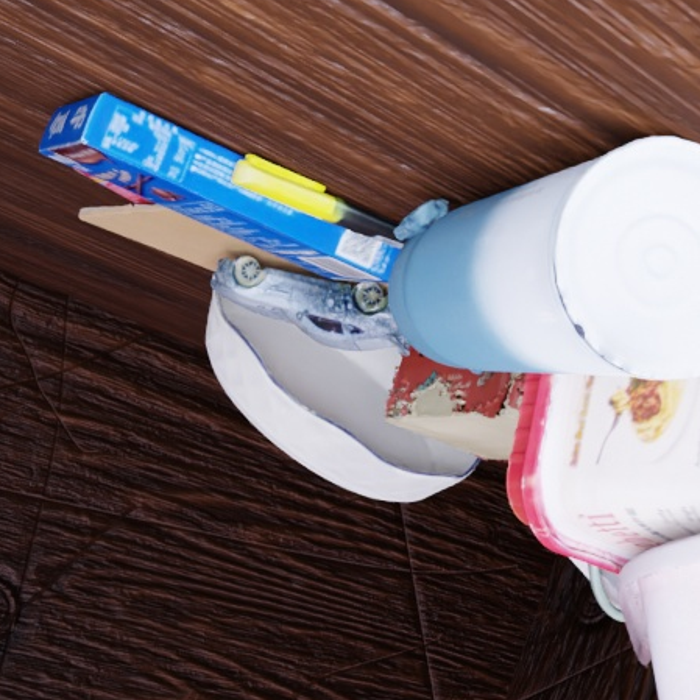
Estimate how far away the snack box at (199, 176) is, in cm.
66.0
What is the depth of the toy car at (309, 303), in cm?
80.8
